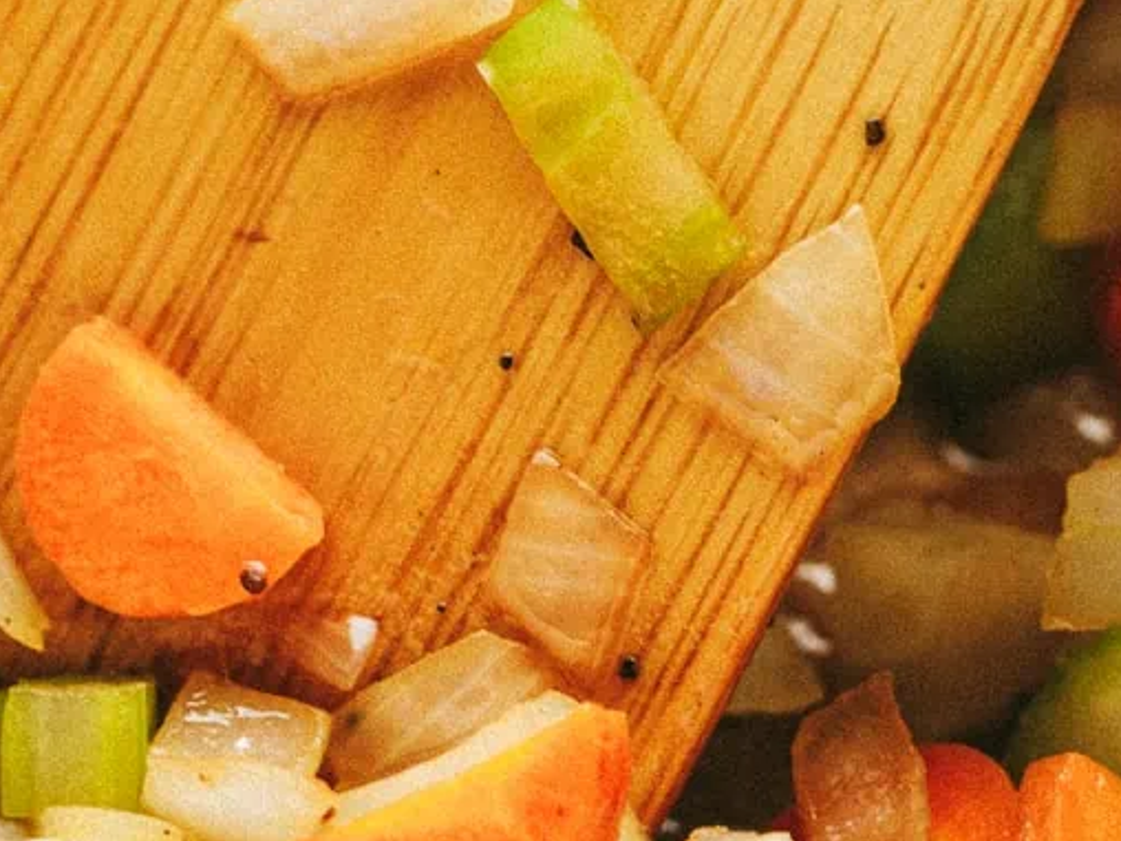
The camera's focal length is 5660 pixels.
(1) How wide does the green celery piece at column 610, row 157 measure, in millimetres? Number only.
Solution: 9
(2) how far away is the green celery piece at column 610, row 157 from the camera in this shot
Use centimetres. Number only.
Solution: 37.6
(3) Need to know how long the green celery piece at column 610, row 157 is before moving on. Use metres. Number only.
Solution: 0.022
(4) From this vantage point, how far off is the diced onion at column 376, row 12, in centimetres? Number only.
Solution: 38.1
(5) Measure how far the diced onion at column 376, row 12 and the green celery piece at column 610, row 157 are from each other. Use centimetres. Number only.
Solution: 1.9
